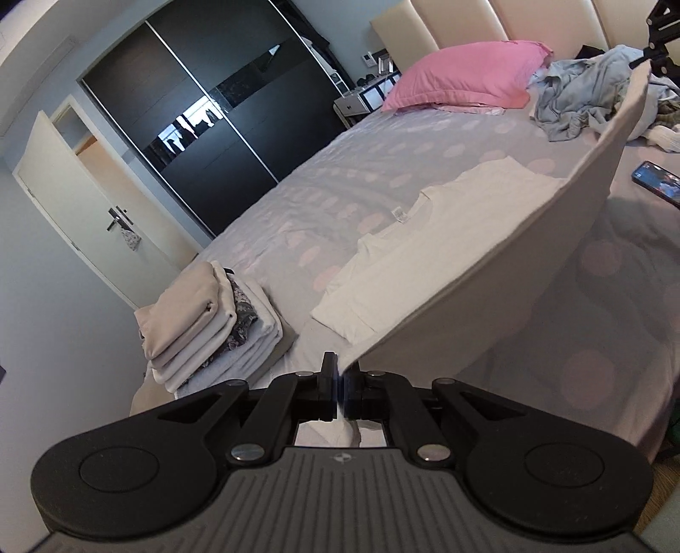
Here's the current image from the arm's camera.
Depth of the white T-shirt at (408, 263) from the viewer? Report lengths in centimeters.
55.8 cm
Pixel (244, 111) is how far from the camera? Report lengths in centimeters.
210.0 cm
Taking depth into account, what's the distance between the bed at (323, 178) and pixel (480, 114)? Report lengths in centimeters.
64.7 cm
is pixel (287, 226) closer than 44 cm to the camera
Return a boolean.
False
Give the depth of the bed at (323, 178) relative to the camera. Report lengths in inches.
47.9 in
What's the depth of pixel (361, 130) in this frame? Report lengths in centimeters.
147.5 cm
